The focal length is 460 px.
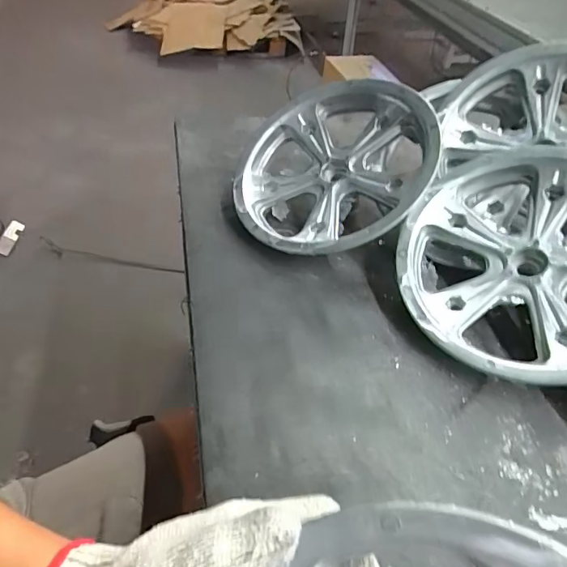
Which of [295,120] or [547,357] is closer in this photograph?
[547,357]

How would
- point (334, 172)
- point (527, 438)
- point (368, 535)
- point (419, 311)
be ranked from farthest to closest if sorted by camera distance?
point (334, 172)
point (419, 311)
point (527, 438)
point (368, 535)

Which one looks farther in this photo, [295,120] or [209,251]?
[295,120]

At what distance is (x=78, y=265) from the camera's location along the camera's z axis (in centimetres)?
152.5

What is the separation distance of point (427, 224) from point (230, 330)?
208 mm

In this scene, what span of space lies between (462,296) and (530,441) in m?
0.126

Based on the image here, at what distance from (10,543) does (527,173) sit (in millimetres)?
472

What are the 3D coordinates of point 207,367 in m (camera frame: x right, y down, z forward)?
(-0.061, 0.067, 0.365)

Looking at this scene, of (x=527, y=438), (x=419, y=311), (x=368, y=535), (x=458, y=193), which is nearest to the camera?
(x=368, y=535)

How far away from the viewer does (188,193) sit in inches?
20.97

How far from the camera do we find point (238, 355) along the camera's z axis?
37.6cm

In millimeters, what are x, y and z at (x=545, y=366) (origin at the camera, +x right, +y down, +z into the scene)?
(196, 62, 342)

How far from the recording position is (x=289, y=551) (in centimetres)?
16.9

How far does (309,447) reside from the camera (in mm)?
328

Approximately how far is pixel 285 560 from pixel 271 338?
23.1 centimetres

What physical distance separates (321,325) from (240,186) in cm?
18.7

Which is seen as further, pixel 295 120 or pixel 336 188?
pixel 295 120

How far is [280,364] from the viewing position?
14.68 inches

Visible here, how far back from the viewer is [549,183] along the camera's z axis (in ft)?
1.353

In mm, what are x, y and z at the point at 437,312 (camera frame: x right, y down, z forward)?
(133, 25, 393)

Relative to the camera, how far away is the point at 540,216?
1.339ft

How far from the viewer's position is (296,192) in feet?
1.617

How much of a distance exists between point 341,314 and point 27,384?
1126mm
